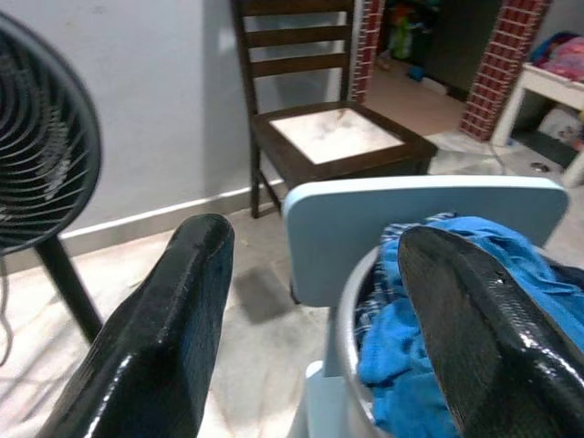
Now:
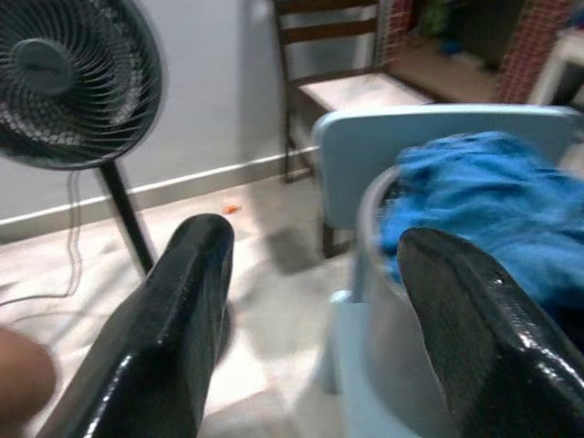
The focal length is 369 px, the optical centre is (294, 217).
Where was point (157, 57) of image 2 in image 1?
[94, 126]
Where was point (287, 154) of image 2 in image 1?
[256, 188]
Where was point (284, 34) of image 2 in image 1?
[253, 67]
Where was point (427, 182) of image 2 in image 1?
hidden
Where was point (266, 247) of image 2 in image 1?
[234, 292]
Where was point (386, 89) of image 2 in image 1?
[360, 126]
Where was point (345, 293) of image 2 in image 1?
[317, 365]
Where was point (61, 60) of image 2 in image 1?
out of view
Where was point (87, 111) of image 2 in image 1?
[3, 191]
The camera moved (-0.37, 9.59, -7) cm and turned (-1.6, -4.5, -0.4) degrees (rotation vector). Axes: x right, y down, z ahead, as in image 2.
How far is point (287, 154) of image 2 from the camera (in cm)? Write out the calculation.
Match in image 1: (256, 188)
Lens distortion: small
With the camera's turn undone = (256, 188) rotated by (1.6, 4.5, 0.4) degrees = (285, 178)
Parallax in y = 178 − 154 = 24 px
Pixels from centre = 178 − 217 = -39 px
Depth = (focal length × move down − pixels from centre × move ahead) ÷ parallax = (369 × 9.59 − (-39) × (-7)) ÷ 24 = (3538.71 − 273) ÷ 24 = 3265.71 ÷ 24 = 136.1 cm
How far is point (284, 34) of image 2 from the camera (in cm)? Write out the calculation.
Match in image 1: (253, 67)
Lens distortion: small
With the camera's turn undone = (253, 67) rotated by (1.6, 4.5, 0.4) degrees = (283, 56)
Parallax in y = 56 − 34 = 22 px
Pixels from centre = 56 − 217 = -161 px
Depth = (focal length × move down − pixels from centre × move ahead) ÷ parallax = (369 × 9.59 − (-161) × (-7)) ÷ 22 = (3538.71 − 1127) ÷ 22 = 2411.71 ÷ 22 = 109.6 cm
